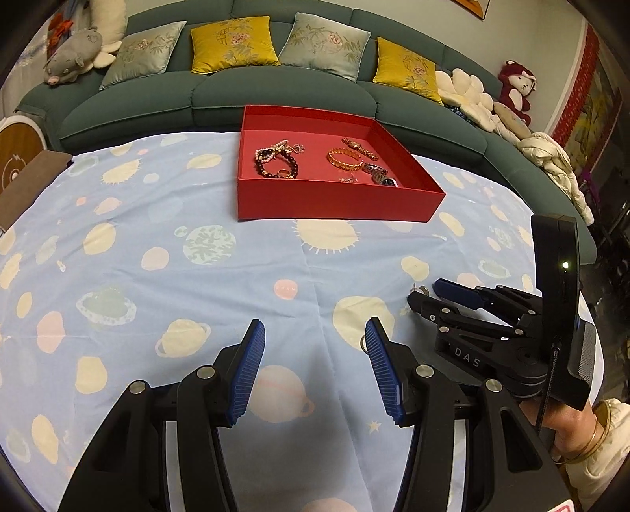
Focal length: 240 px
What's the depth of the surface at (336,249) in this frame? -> 24 centimeters.
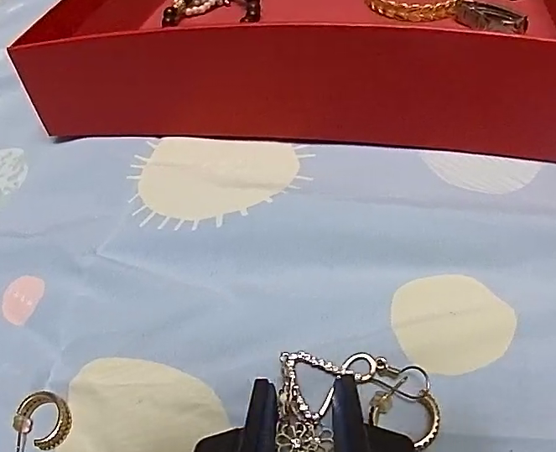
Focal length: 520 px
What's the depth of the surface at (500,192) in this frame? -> 16 centimeters.
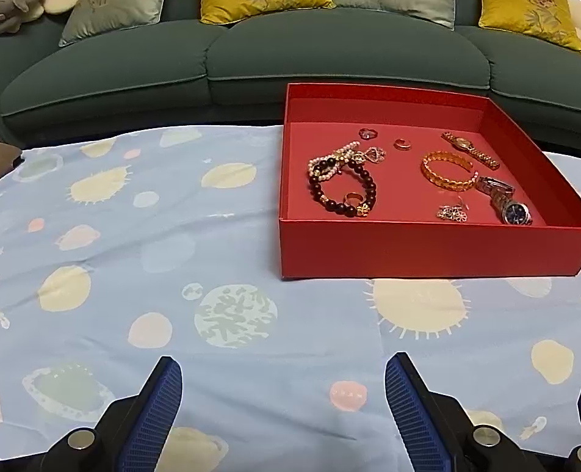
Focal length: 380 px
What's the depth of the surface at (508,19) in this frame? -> 96 centimeters.
